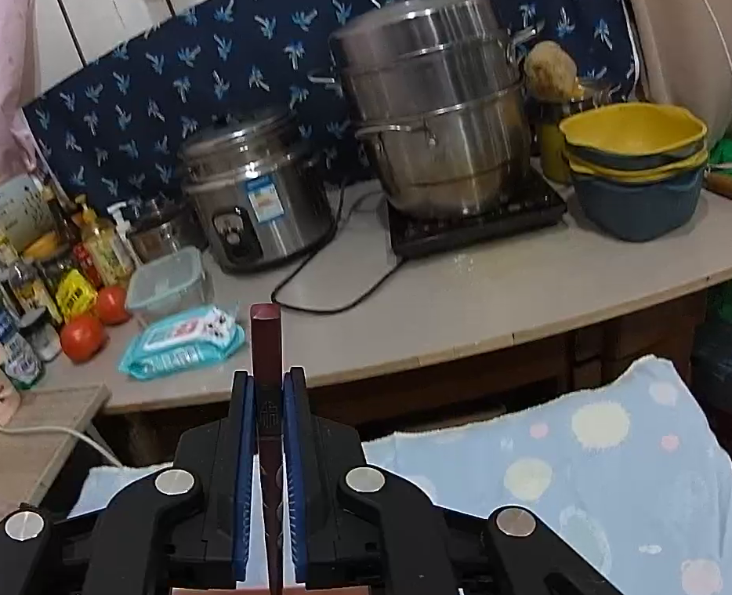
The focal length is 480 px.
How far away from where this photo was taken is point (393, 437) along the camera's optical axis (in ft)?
1.625

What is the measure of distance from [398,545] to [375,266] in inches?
28.13

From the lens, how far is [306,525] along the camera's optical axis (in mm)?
73

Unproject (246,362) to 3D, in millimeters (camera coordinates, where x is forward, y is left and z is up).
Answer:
(638, 159, -89)

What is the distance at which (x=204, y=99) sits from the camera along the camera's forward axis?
3.171 feet

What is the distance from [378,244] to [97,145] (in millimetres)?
756

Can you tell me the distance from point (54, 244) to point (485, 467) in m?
1.007

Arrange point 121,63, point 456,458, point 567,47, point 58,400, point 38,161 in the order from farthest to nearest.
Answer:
point 38,161
point 121,63
point 567,47
point 58,400
point 456,458

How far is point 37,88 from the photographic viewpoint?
100.4 centimetres

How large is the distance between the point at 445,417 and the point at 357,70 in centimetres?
54.1

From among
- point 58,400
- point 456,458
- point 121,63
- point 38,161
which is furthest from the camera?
point 38,161

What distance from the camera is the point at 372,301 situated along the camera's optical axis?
0.685 m

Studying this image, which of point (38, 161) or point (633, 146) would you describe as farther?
point (38, 161)

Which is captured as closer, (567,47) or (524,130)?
(524,130)

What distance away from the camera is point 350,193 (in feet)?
3.631

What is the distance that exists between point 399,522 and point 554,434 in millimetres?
417

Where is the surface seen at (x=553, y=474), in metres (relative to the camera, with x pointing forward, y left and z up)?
(0.398, -0.175, -0.159)

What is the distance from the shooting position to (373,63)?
0.631m

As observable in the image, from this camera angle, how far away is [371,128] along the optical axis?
68.5 centimetres

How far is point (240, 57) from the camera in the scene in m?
0.913

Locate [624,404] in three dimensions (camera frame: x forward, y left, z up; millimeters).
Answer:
(438, -267, -109)

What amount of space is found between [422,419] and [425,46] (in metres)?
0.550

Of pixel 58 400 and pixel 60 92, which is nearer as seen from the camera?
pixel 58 400
